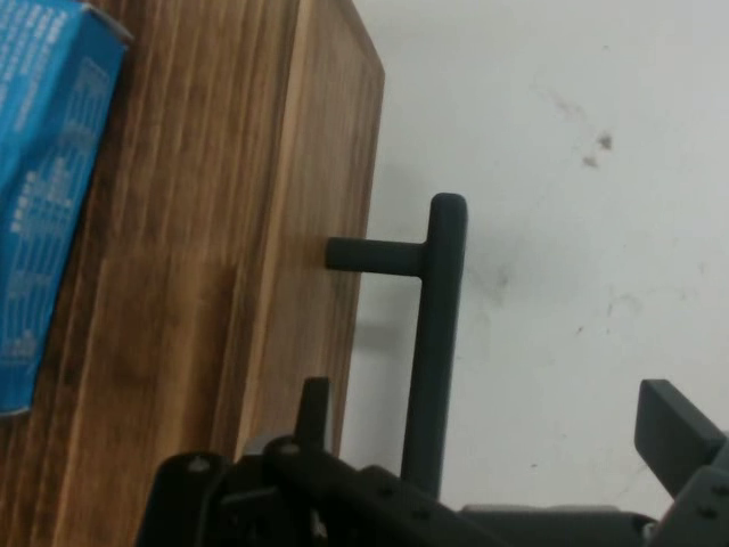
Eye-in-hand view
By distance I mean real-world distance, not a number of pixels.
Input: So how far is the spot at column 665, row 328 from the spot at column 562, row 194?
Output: 3.1 inches
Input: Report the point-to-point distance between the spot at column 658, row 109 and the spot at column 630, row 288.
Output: 3.4 inches
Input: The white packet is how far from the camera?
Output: I'd need a view that shows the white packet, and this one doesn't.
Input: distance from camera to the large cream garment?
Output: I can't find the large cream garment in this picture.
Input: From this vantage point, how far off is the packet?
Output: 8.3 inches
